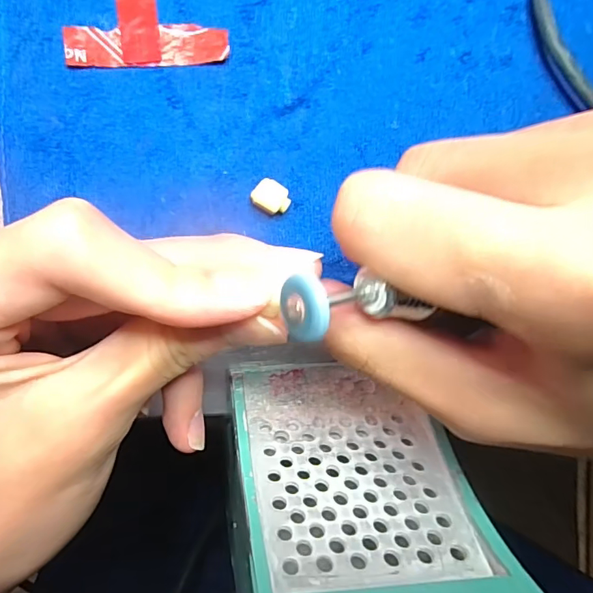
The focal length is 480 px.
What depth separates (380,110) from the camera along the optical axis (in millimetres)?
194

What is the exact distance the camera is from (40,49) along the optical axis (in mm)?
166

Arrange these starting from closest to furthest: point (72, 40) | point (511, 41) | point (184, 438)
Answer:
point (184, 438)
point (72, 40)
point (511, 41)

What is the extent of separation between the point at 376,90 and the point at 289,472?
145mm

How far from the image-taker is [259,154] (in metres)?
0.184

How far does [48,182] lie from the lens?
0.165 m

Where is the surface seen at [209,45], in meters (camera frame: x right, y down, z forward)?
(-0.033, -0.090, 0.178)

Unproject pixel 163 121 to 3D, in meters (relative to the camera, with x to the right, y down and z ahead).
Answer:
(-0.050, -0.064, 0.176)

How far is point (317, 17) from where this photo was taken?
0.621ft

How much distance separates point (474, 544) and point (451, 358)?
0.217 feet

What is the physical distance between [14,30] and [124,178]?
0.063 m

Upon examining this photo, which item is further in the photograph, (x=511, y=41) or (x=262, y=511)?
(x=511, y=41)

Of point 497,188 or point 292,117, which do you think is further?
point 292,117

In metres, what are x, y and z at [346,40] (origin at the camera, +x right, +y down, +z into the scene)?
(0.017, -0.094, 0.191)

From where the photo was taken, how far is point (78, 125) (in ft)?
0.556

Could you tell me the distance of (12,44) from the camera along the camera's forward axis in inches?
6.43

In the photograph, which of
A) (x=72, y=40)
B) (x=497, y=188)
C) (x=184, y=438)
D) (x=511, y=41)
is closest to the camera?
(x=497, y=188)

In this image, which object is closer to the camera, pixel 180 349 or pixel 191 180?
pixel 180 349

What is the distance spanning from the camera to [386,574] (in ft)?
0.441

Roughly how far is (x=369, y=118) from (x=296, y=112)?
0.028 m

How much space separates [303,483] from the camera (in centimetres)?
15.5

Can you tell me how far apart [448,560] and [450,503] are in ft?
0.062
